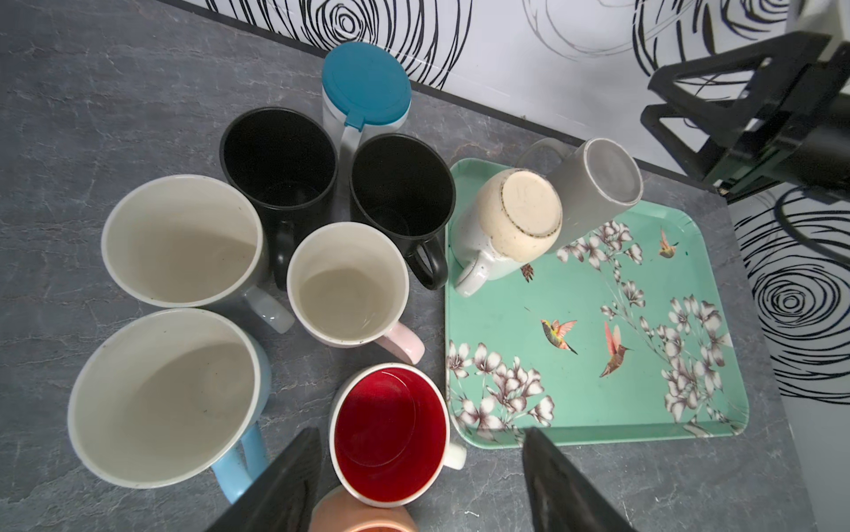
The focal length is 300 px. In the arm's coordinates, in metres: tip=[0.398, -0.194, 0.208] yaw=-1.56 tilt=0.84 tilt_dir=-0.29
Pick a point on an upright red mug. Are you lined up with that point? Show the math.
Upright red mug: at (390, 433)
Going straight down, the gripper lands at: (351, 400)
Offset right in the picture ≈ 0.037 m
Offset up in the picture ≈ -0.027 m
Picture right, in the arm's axes = (cos(yaw), sin(yaw)) = (cos(-1.56), sin(-1.56)) = (0.011, -1.000)
Picture up, in the arm's axes = (-sin(yaw), cos(yaw)) = (1.000, 0.011)
Move = offset right × picture right + offset up × picture up = 0.037 × (0.011, -1.000) + (-0.027) × (1.000, 0.011) = (-0.027, -0.037) m
Goal = tip + move = (0.398, -0.194) + (-0.027, -0.037) = (0.371, -0.231) m
Length of the move = √((-0.027)² + (-0.037)²) = 0.046 m
Lined up (within 0.02 m)? 0.046 ≥ 0.02, so no
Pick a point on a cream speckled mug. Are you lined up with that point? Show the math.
Cream speckled mug: at (519, 216)
Going straight down, the gripper lands at: (351, 400)
Offset right in the picture ≈ 0.131 m
Offset up in the picture ≈ 0.148 m
Picture right, in the arm's axes = (cos(yaw), sin(yaw)) = (cos(-1.56), sin(-1.56)) = (0.011, -1.000)
Picture up, in the arm's axes = (-sin(yaw), cos(yaw)) = (1.000, 0.011)
Move = offset right × picture right + offset up × picture up = 0.131 × (0.011, -1.000) + 0.148 × (1.000, 0.011) = (0.149, -0.129) m
Goal = tip + move = (0.398, -0.194) + (0.149, -0.129) = (0.547, -0.323) m
Length of the move = √(0.149² + (-0.129)²) = 0.197 m
Lined up (within 0.02 m)? 0.197 ≥ 0.02, so no
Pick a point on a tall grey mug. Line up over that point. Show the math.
Tall grey mug: at (594, 185)
Going straight down, the gripper lands at: (351, 400)
Offset right in the picture ≈ 0.203 m
Offset up in the picture ≈ 0.179 m
Picture right, in the arm's axes = (cos(yaw), sin(yaw)) = (cos(-1.56), sin(-1.56)) = (0.011, -1.000)
Picture up, in the arm's axes = (-sin(yaw), cos(yaw)) = (1.000, 0.011)
Move = offset right × picture right + offset up × picture up = 0.203 × (0.011, -1.000) + 0.179 × (1.000, 0.011) = (0.181, -0.201) m
Goal = tip + move = (0.398, -0.194) + (0.181, -0.201) = (0.579, -0.395) m
Length of the move = √(0.181² + (-0.201)²) = 0.270 m
Lined up already (within 0.02 m)? 0.270 ≥ 0.02, so no
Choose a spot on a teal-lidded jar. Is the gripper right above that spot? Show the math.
Teal-lidded jar: at (366, 85)
Going straight down, the gripper lands at: (351, 400)
Offset right in the picture ≈ -0.012 m, after correcting for the viewing angle (in raw pixels, the point is right of the landing spot)
Offset up in the picture ≈ 0.260 m
Picture right, in the arm's axes = (cos(yaw), sin(yaw)) = (cos(-1.56), sin(-1.56)) = (0.011, -1.000)
Picture up, in the arm's axes = (-sin(yaw), cos(yaw)) = (1.000, 0.011)
Move = offset right × picture right + offset up × picture up = -0.012 × (0.011, -1.000) + 0.260 × (1.000, 0.011) = (0.260, 0.015) m
Goal = tip + move = (0.398, -0.194) + (0.260, 0.015) = (0.658, -0.179) m
Length of the move = √(0.260² + 0.015²) = 0.260 m
Lined up (within 0.02 m)? 0.260 ≥ 0.02, so no
